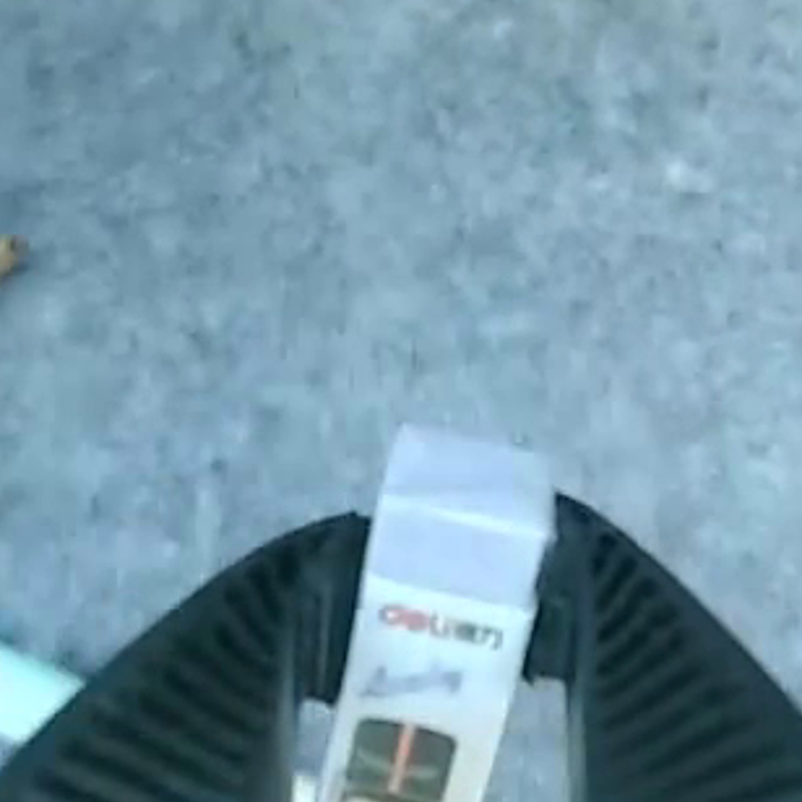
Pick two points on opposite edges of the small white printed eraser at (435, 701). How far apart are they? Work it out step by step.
Real size ≈ 1.6 cm
Opposite edges: (341, 681), (507, 717)
Size in the image = √((507 − 341)² + (717 − 681)²) = 170 px
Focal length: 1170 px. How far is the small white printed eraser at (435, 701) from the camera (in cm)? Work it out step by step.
Depth = focal length × real size ÷ size in the image = 1170 × 1.6 ÷ 170 = 11.0 cm
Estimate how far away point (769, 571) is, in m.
0.170
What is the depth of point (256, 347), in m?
0.165
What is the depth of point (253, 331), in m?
0.164
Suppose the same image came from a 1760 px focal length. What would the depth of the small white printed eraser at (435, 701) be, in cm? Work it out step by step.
Depth = focal length × real size ÷ size in the image = 1760 × 1.6 ÷ 170 = 16.6 cm
